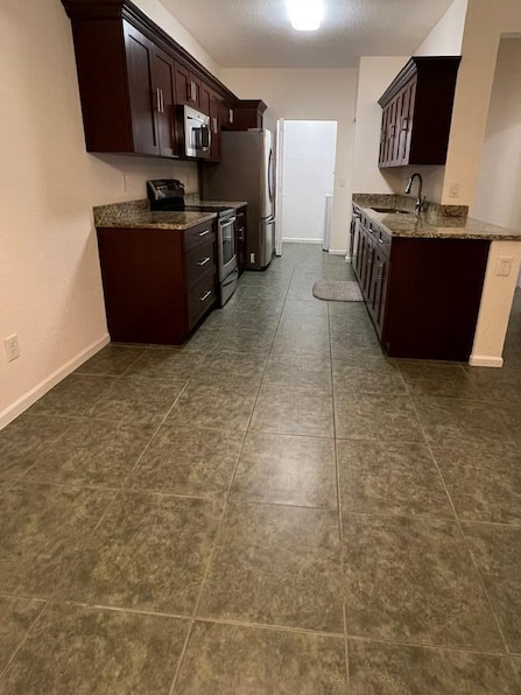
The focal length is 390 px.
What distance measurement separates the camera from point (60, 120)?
2.22 m

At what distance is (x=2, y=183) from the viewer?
1.91 m

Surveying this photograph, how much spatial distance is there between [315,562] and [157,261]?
7.04 feet

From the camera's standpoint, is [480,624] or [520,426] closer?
[480,624]

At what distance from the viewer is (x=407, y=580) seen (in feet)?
4.52

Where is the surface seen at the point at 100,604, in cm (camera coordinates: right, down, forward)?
(-48, 76, 134)

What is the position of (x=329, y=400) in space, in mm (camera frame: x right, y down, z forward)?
(414, 286, 2351)

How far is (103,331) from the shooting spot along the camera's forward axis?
3.02 metres

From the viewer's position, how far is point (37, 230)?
7.17ft

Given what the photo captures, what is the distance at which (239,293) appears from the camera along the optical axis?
4.32 m

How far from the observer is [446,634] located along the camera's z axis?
4.03 feet

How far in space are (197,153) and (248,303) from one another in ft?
5.11

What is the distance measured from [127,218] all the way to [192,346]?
3.68ft

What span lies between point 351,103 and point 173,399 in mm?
5238

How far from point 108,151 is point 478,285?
2.67 metres

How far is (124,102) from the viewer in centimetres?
236

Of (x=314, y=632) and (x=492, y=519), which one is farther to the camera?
(x=492, y=519)

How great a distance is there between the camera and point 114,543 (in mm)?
1528

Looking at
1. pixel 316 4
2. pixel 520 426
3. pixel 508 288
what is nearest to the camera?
pixel 520 426

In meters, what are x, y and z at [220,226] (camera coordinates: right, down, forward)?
(-0.37, -1.19, 3.64)

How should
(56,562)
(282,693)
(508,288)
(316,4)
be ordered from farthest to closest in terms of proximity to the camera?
1. (316,4)
2. (508,288)
3. (56,562)
4. (282,693)

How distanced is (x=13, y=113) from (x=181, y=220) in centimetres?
116

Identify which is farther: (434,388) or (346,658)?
(434,388)
